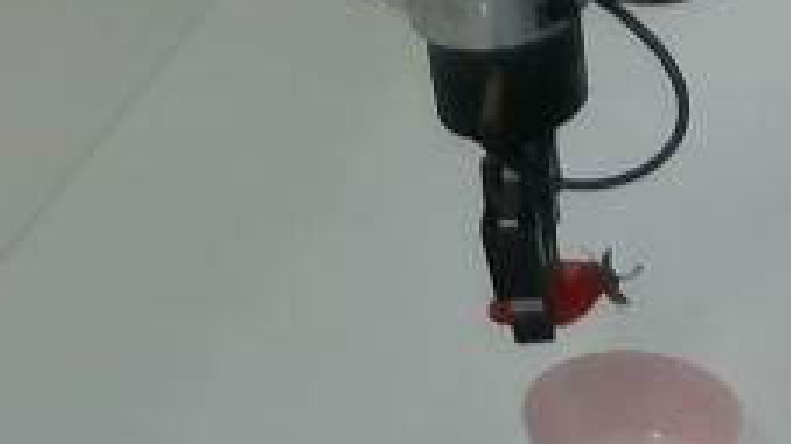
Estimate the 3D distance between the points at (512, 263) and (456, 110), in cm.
7.9
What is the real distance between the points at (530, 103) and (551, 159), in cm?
4.7
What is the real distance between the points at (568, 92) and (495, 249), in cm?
8.2
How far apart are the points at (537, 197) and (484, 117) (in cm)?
5.4
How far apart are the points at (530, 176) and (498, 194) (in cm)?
1.7
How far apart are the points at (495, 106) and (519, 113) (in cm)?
1.2
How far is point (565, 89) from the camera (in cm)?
101.0
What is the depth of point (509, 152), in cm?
102.2
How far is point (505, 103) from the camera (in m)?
1.006
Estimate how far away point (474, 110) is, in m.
1.015
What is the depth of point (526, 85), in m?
1.000
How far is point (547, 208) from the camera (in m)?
1.053
